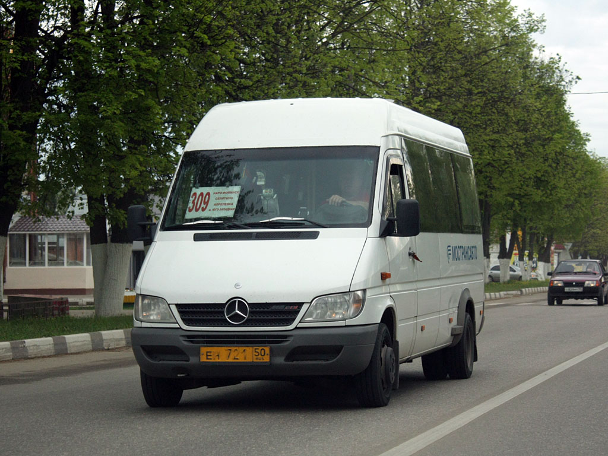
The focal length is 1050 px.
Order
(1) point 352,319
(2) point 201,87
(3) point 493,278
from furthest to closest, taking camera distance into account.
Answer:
(3) point 493,278, (2) point 201,87, (1) point 352,319

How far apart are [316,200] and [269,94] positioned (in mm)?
15543

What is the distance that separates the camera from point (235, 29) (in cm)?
2395

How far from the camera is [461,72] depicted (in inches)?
1435

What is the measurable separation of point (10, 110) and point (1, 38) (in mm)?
1881

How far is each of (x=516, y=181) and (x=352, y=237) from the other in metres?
38.9

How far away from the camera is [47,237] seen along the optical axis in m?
51.1

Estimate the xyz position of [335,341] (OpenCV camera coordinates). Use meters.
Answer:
(0.24, 0.89, 8.17)

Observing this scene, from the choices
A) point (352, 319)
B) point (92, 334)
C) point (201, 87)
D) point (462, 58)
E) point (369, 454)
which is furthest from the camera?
point (462, 58)

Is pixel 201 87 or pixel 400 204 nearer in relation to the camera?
pixel 400 204

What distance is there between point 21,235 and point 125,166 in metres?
34.2

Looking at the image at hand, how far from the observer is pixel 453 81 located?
118 feet

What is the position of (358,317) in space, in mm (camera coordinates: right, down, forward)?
(434, 711, 8297)

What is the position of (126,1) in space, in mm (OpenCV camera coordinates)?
(-3434, -4375, 20266)

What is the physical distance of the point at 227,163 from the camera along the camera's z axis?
31.0ft

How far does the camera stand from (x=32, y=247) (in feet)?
168

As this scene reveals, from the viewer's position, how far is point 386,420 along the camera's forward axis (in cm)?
809

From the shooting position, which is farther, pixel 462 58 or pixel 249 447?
pixel 462 58

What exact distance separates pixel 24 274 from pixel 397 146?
42.9 metres

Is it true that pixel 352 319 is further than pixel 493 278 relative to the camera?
No

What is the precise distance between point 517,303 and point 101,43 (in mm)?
21249

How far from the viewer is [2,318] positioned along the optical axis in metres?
21.5

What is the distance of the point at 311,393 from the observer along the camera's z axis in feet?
33.2
